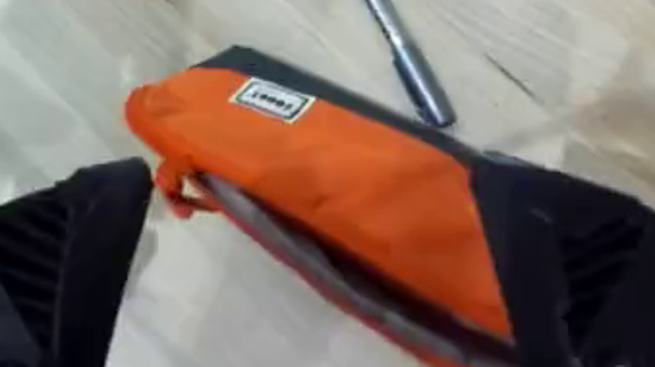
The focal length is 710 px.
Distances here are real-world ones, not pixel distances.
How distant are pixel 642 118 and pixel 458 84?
84mm

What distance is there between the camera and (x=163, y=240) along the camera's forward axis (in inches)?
16.27

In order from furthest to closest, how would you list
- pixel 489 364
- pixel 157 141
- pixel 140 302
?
pixel 140 302 > pixel 157 141 > pixel 489 364

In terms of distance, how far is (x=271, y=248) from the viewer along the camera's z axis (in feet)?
0.966

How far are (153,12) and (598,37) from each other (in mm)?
241

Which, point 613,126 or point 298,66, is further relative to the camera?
point 298,66

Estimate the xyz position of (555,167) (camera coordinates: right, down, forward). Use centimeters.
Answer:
(10.7, -0.8, 33.7)

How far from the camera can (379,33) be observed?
358 millimetres

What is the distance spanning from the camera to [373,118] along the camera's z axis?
0.333 m

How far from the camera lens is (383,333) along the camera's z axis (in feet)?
0.930

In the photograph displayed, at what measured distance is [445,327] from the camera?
270 mm

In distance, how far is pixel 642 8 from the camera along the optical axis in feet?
1.041

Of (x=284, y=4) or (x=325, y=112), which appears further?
(x=284, y=4)

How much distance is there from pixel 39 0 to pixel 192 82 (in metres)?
0.158

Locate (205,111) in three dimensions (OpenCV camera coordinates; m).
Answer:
(-0.056, -0.033, 0.319)

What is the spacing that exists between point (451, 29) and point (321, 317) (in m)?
0.165

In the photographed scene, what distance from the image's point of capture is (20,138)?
0.443 metres

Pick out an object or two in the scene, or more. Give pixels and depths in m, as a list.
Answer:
- silver pen [379,6]: 0.350 m
- bag [337,203]: 0.277 m
